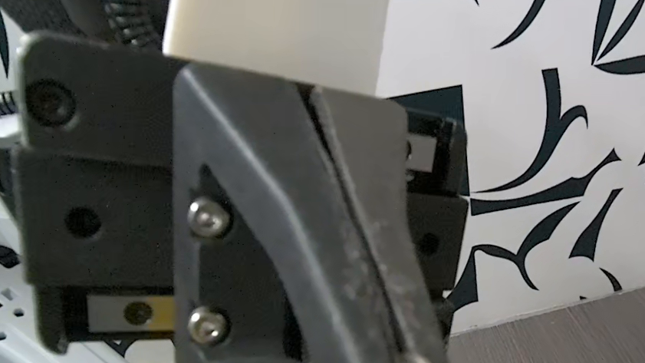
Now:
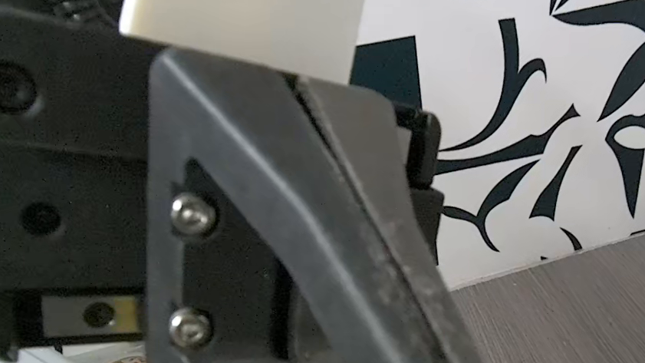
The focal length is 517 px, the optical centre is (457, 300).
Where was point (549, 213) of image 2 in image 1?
[589, 254]
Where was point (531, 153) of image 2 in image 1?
[572, 195]
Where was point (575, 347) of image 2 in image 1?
out of view
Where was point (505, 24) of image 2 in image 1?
[548, 74]
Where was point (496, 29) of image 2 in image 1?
[539, 78]
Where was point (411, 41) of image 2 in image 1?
[458, 89]
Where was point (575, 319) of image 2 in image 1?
[613, 359]
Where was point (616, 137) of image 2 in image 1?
out of view
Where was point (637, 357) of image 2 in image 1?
out of view
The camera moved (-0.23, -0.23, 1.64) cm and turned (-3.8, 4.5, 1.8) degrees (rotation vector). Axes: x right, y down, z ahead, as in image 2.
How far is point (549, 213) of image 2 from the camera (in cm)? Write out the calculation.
Same point in image 1: (589, 254)
Lens distortion: small
Corrected for the turn = (589, 254) rotated by (3.8, -4.5, -1.8) degrees = (545, 217)
Shift in x = 545 - 549 = -4 px, too small to triangulate
Depth by eye ≈ 77.6 cm
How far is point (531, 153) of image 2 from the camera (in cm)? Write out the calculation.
Same point in image 1: (572, 195)
Lens distortion: small, but non-square pixels can throw off triangulation
Depth by eye ≈ 70.8 cm
